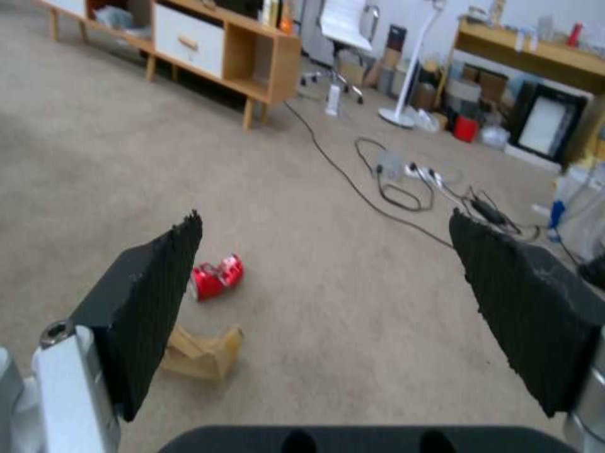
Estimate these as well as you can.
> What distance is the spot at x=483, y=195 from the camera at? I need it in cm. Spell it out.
One hundred seventy-eight centimetres
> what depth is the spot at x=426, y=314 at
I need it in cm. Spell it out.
Eighty-seven centimetres
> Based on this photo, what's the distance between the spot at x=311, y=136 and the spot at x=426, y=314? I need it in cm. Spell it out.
One hundred twelve centimetres
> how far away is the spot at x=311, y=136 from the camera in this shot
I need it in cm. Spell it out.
One hundred seventy-nine centimetres
